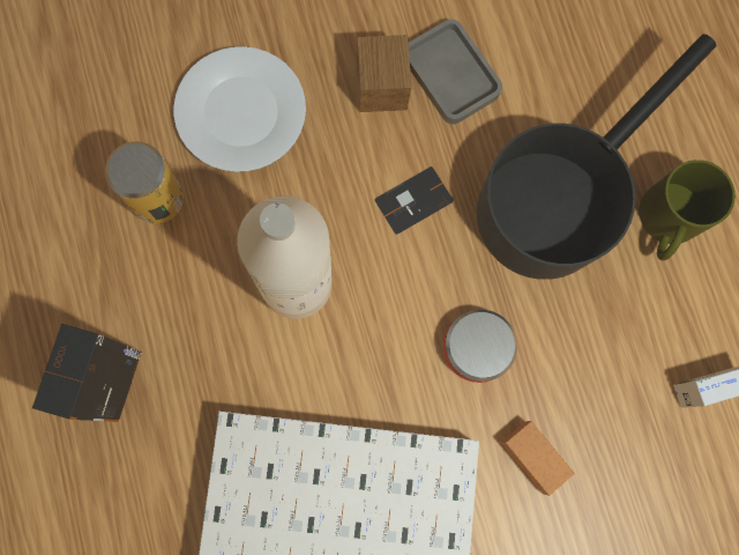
**Between the tray at (453, 72) and the bottle at (288, 256), what's closest to the camera?**
the bottle

**Estimate how far the box at (537, 458) lies from the tray at (453, 72) in the physical scene.**
19.4 inches

**Give the depth of the box at (537, 458) relative to the camera.**
37.9 inches

**From the camera, how far is the plate at (239, 109)?**
41.7 inches

**What is the depth value of pixel (43, 306)?**
39.7 inches

**Depth of pixel (315, 226) from the viewer?**
30.6 inches

**What is the direct line distance between the bottle at (288, 256) and the plate at (239, 109)?**
14.6 inches

